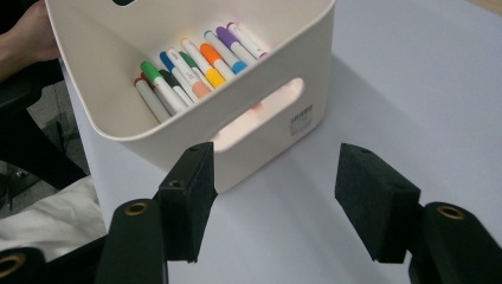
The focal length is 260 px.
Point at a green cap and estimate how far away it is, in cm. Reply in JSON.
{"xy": [148, 69], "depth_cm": 33.6}
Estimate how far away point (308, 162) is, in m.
0.265
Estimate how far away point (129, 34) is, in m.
0.339
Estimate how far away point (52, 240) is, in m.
0.327
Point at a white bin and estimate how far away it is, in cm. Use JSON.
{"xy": [111, 36], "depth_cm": 32.2}
